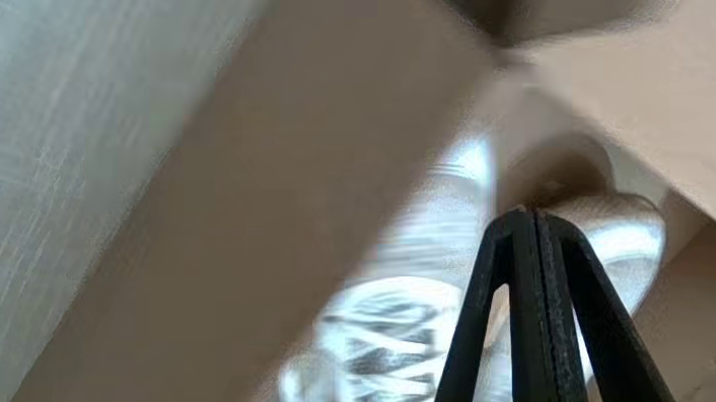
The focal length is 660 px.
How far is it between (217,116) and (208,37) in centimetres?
3.2

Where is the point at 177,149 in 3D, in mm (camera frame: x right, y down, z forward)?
(-69, -19, 277)

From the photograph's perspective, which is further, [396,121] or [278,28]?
[278,28]

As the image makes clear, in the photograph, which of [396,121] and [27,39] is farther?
[27,39]

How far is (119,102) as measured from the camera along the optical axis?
268mm

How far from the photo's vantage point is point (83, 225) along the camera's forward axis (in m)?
0.29

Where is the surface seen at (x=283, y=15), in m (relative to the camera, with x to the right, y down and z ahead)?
(-0.026, -0.065, 0.250)

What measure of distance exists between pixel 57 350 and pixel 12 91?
0.11 meters

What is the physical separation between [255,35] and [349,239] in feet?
0.35

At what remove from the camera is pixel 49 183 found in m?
0.27

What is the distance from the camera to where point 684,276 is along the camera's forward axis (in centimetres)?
36.4

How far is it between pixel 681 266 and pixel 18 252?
0.33m

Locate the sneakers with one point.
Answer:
(394, 344)

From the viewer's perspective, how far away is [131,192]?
11.34 inches

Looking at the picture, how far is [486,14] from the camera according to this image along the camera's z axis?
0.30m

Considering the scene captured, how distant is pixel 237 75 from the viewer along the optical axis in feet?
0.86

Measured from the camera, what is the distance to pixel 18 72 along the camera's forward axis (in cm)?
25.1

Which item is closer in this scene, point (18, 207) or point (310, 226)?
point (310, 226)
